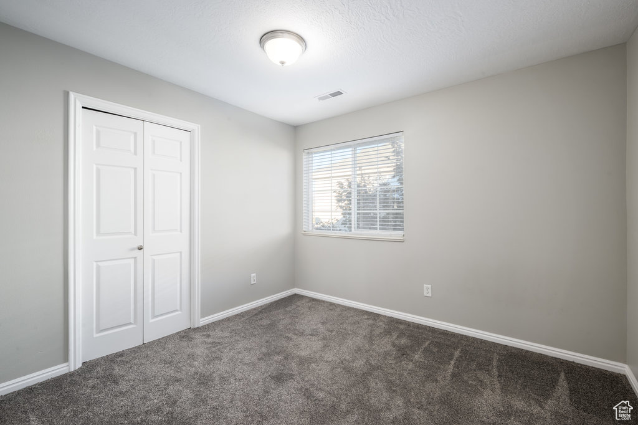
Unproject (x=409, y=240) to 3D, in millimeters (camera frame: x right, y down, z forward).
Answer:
(1024, 313, 3258)

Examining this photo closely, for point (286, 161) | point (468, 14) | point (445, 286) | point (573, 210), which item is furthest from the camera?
point (286, 161)

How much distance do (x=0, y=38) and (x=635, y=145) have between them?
4.49m

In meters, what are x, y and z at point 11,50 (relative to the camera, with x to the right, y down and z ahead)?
(-2.17, -1.14, 2.03)

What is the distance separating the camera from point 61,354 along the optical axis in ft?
7.34

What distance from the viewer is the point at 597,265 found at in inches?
90.0

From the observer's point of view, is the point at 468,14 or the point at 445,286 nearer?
the point at 468,14

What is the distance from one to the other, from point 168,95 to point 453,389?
140 inches

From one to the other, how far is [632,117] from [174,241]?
399 cm

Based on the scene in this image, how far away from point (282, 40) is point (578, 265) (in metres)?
2.95

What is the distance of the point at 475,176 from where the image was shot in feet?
9.32

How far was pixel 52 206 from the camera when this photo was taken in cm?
220

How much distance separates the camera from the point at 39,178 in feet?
7.04

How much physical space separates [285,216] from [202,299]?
1.61m

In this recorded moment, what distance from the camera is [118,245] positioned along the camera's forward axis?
2.58m

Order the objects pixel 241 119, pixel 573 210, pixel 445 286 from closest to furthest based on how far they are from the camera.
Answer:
pixel 573 210 < pixel 445 286 < pixel 241 119

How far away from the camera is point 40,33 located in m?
2.12

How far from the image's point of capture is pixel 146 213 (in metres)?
2.77

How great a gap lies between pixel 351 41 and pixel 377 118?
141 centimetres

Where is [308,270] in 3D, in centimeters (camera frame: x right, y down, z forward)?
(-15, 85, 423)

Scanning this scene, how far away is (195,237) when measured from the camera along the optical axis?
122 inches

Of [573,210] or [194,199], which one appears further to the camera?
[194,199]

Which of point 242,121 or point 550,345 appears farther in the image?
point 242,121
